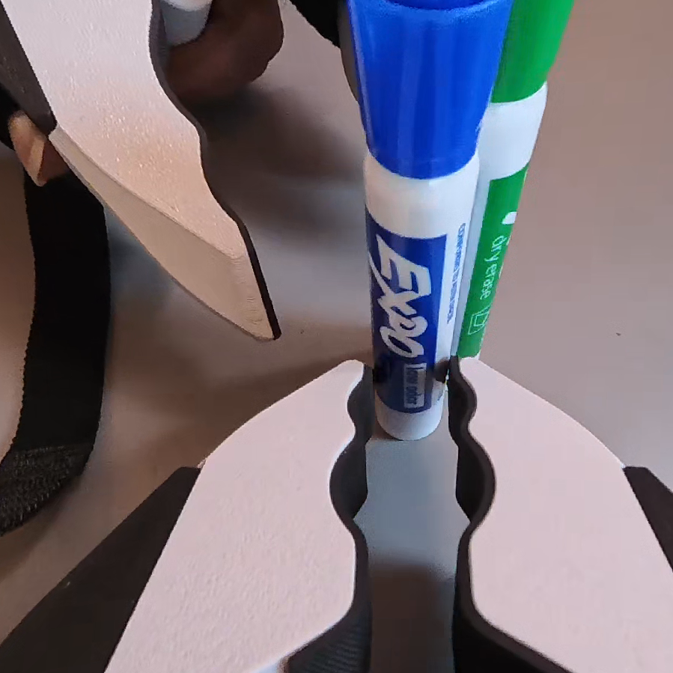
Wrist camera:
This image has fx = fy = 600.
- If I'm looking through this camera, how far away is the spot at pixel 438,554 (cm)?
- about 14.5 cm
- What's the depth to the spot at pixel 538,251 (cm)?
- about 19.0 cm
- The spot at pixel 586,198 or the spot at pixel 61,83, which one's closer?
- the spot at pixel 61,83
